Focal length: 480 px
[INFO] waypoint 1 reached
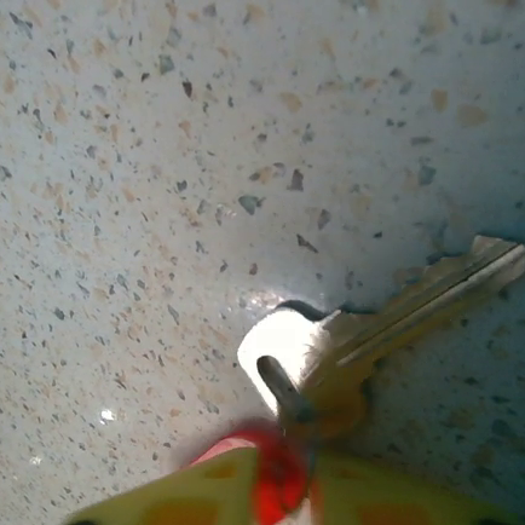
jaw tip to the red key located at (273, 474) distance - 0.2 cm.
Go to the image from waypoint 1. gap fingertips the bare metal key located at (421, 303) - 4.6 cm.
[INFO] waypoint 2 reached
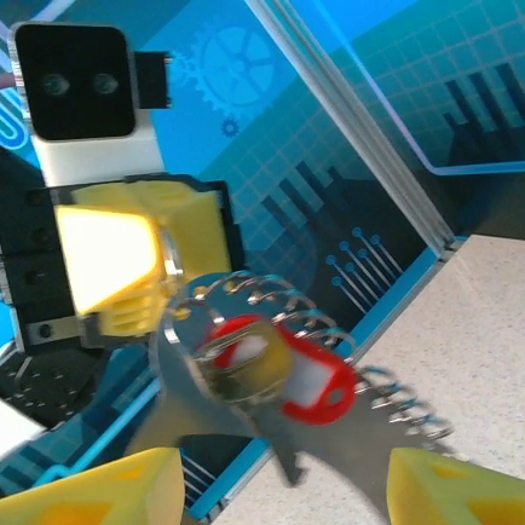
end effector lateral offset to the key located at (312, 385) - 0.8 cm right.
